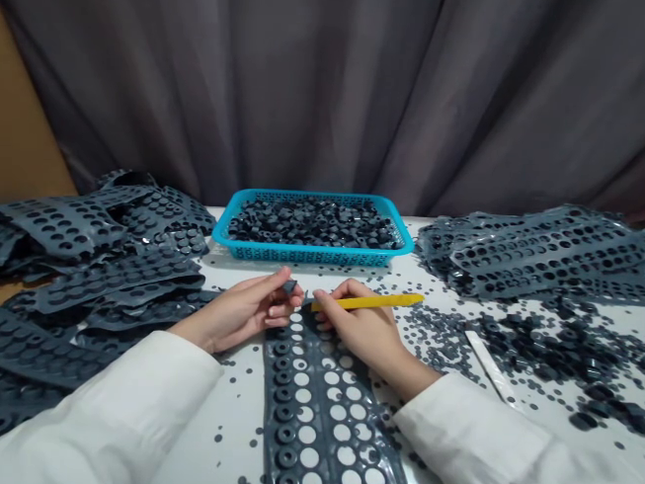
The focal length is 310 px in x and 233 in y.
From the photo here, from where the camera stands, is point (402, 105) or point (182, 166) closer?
point (402, 105)

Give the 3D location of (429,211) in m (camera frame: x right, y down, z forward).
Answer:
(0.206, -0.083, 0.625)

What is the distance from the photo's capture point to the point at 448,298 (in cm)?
44.4

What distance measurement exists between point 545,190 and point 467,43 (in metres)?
0.379

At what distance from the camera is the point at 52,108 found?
0.418 meters

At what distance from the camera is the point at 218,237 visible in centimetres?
42.3

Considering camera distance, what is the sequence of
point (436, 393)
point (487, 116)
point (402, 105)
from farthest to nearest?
1. point (487, 116)
2. point (402, 105)
3. point (436, 393)

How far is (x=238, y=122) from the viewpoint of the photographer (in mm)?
466

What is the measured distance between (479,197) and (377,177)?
0.211 m

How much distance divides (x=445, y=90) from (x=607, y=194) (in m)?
0.428

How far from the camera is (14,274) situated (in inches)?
14.05

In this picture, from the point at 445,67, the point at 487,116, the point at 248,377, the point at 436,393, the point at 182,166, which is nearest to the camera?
the point at 436,393

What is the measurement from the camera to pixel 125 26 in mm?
334

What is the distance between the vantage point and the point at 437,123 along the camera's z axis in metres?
0.447

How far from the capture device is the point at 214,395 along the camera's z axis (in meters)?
0.297

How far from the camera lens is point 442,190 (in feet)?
1.909

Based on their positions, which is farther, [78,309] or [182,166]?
[182,166]

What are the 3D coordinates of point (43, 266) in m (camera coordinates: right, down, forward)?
(-0.350, 0.041, 0.359)

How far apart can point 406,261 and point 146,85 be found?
20.76 inches

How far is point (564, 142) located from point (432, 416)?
0.548m

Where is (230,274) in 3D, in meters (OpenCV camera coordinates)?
(-0.134, 0.061, 0.441)

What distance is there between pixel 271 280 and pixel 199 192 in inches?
14.82

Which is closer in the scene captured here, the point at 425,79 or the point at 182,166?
the point at 425,79
